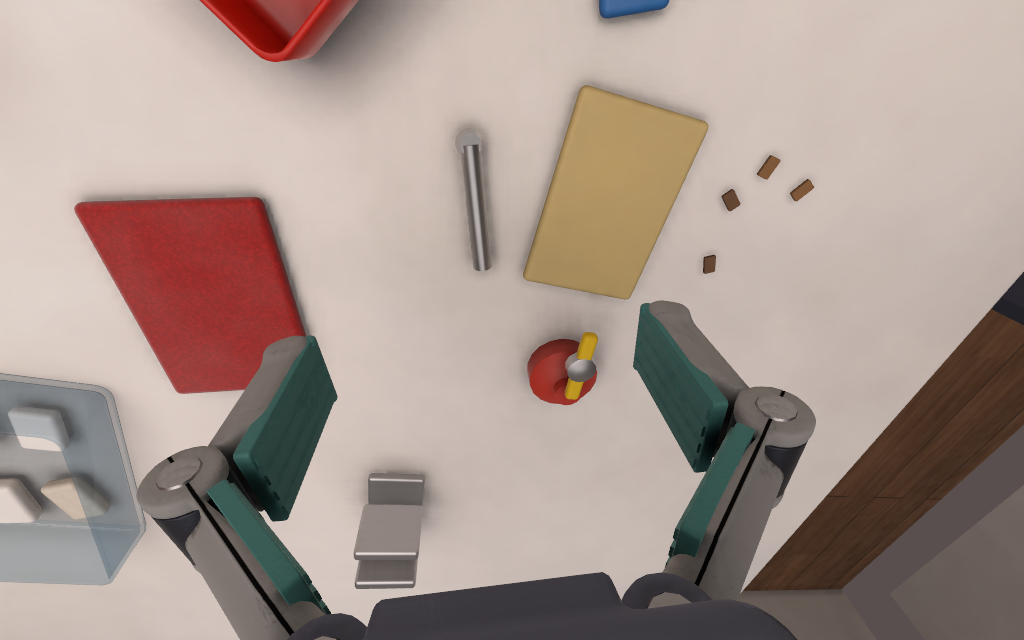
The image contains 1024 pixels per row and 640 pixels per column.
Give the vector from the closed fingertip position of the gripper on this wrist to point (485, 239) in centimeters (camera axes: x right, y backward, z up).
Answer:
(-0.8, -13.1, 5.9)

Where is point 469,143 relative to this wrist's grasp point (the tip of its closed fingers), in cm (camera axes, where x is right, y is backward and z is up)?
(-1.5, -10.1, 10.6)

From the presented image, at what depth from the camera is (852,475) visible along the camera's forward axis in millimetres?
1772

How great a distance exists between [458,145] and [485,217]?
4.3cm

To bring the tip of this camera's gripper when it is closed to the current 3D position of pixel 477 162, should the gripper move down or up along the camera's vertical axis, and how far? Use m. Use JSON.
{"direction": "up", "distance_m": 0.097}

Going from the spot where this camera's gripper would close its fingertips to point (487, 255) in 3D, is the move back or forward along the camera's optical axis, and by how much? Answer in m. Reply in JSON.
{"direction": "forward", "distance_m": 0.137}

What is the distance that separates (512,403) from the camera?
1.177 ft

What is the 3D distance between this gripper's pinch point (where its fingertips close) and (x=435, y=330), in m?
0.183

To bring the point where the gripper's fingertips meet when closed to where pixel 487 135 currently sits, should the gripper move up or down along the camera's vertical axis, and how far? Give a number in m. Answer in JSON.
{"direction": "up", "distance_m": 0.114}

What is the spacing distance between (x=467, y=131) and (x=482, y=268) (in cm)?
8.1

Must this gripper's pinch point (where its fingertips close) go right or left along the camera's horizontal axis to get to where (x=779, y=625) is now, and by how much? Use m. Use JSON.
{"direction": "right", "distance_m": 0.039}

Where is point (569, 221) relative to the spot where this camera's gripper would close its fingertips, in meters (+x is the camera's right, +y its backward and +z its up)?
(0.044, -0.133, 0.070)

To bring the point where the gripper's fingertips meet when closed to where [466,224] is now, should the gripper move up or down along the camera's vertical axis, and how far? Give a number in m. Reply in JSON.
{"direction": "up", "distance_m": 0.069}

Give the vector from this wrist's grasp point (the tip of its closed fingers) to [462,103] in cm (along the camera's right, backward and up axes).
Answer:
(-1.8, -9.9, 12.7)

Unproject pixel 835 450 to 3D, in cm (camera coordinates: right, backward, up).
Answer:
(32.6, -43.7, -13.2)

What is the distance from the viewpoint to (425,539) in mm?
452

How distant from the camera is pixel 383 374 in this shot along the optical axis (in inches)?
12.97

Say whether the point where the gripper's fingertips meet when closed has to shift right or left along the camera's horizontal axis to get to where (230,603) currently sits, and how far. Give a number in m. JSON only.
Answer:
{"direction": "left", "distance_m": 0.039}

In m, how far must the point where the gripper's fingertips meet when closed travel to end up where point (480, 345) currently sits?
0.189
